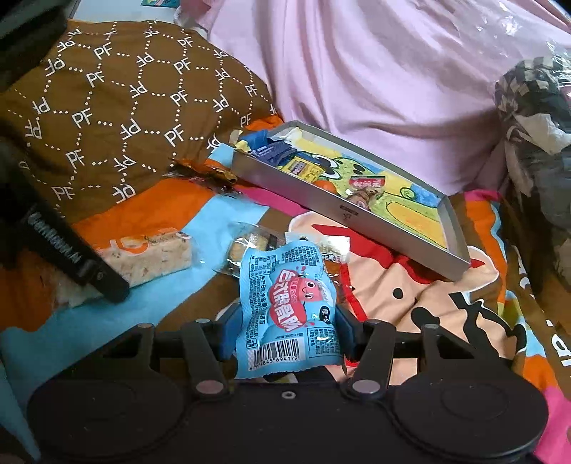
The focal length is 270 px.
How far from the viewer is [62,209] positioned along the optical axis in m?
0.179

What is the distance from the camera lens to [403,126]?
1.633 feet

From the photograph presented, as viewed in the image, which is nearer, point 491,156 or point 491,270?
point 491,270

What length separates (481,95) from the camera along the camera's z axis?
0.436 meters

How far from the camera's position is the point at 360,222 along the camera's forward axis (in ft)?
1.028

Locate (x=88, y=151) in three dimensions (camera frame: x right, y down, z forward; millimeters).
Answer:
(-257, -121, 256)

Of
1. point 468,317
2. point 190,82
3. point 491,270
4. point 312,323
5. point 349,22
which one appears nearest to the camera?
point 312,323

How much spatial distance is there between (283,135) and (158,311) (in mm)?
388

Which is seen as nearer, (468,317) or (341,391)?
(341,391)

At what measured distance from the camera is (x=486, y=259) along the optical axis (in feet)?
1.055

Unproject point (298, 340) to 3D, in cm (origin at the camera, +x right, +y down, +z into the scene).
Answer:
(0.4, 4.2, 11.3)

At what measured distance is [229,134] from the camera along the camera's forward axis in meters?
0.418

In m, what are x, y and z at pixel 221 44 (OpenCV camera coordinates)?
(-0.153, -0.458, 0.467)

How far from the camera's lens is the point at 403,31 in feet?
1.359

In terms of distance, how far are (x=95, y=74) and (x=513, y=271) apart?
74.3 cm

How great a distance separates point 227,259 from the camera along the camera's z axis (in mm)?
261

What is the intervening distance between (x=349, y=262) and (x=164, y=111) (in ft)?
1.118

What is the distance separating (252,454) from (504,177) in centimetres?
71.2

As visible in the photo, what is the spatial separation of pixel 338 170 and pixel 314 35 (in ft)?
1.108

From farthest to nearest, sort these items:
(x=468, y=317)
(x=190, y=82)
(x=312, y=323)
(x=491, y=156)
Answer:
(x=491, y=156) > (x=190, y=82) > (x=468, y=317) > (x=312, y=323)

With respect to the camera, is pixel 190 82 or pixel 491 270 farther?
pixel 190 82

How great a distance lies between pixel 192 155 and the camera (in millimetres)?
362

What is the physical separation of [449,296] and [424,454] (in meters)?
0.302
